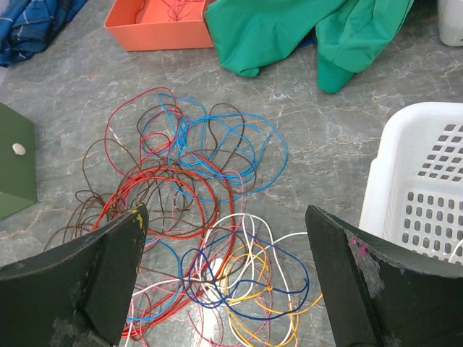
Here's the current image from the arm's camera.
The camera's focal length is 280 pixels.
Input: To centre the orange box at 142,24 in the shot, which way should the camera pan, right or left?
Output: Left
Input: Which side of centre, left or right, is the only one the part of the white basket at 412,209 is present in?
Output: Right
